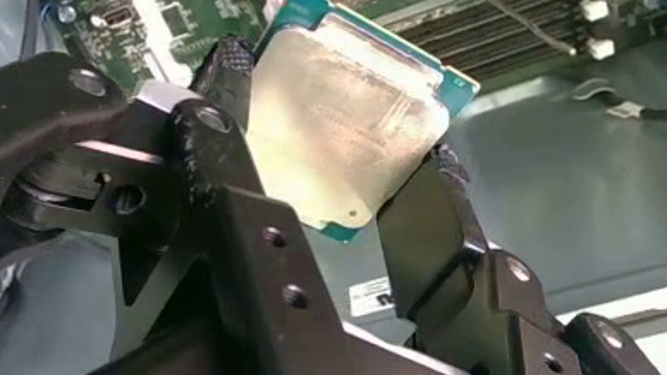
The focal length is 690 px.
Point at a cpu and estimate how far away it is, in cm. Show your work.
Position in the image: (349, 121)
Edge pixels: (251, 71), (416, 166)
Span in pixels = √((416 − 251)² + (166 − 71)²) = 190 px
True span ≈ 4.2 cm
Distance from the camera = focal length × true span / span in pixels = 690 × 4.2 / 190 = 15.3 cm
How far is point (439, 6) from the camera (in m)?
0.307
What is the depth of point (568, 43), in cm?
31.3
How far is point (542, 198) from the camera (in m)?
0.272
